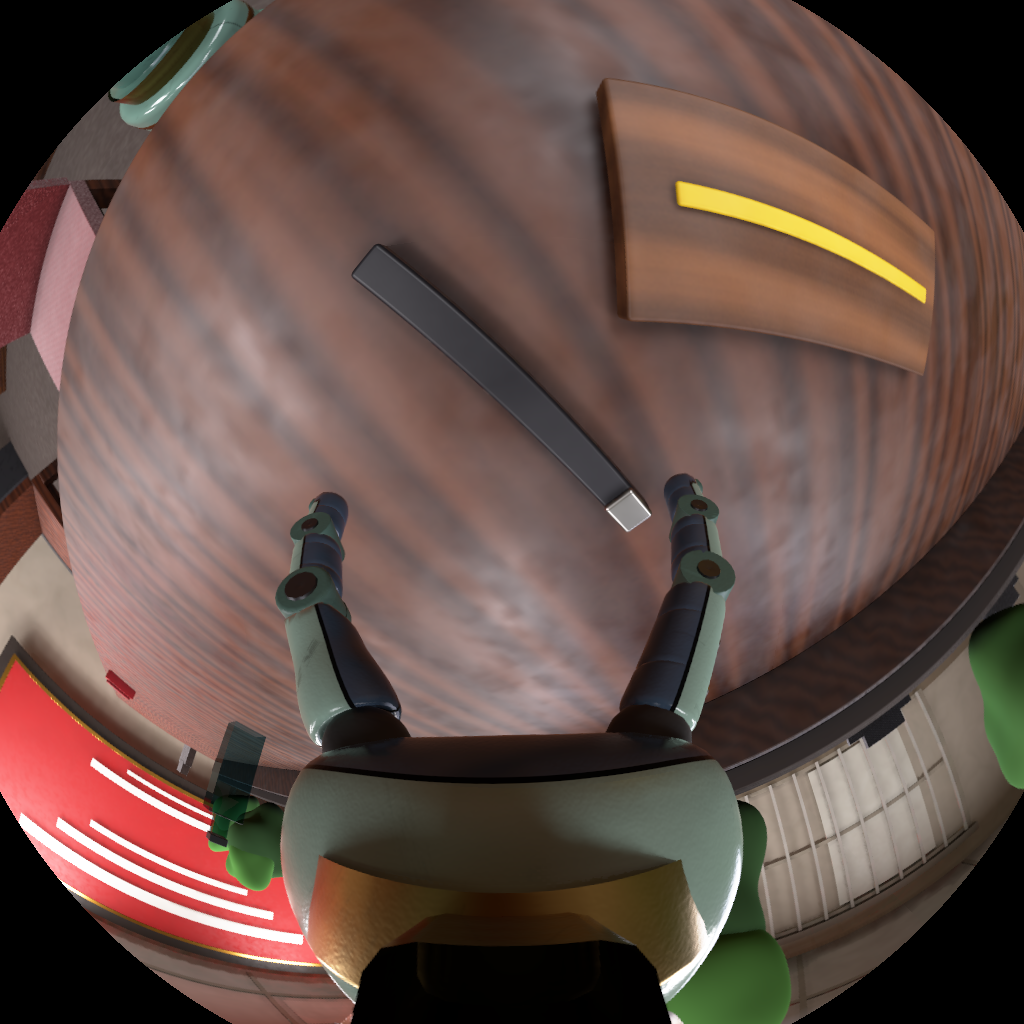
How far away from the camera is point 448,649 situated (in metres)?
0.237

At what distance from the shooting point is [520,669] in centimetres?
25.5

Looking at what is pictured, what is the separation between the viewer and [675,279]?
9.4cm

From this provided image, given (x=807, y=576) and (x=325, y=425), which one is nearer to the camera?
(x=325, y=425)

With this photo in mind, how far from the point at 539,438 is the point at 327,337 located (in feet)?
0.317

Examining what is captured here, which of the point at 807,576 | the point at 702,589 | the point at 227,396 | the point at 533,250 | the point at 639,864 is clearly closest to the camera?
the point at 639,864

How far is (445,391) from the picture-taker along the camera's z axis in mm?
133

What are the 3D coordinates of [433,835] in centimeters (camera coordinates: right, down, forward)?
(-0.7, 2.7, 2.0)

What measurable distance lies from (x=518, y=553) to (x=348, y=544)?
0.306 ft

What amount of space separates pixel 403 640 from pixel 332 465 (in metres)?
0.139

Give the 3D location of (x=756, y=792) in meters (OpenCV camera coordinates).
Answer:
(2.719, 3.119, 2.331)

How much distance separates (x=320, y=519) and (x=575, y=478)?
111 mm

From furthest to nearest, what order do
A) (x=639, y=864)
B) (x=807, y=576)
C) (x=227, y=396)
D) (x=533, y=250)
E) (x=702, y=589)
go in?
(x=807, y=576)
(x=227, y=396)
(x=533, y=250)
(x=702, y=589)
(x=639, y=864)

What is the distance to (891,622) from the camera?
22.1 cm

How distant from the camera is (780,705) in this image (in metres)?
0.271

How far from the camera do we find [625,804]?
0.022m

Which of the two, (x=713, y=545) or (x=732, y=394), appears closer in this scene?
(x=713, y=545)

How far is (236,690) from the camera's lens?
1.093ft

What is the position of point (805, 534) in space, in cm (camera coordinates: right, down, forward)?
(20.3, 1.6, 18.3)

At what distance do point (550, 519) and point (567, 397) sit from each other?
61mm

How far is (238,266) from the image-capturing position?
0.298ft

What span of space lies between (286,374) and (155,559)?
9.55 inches
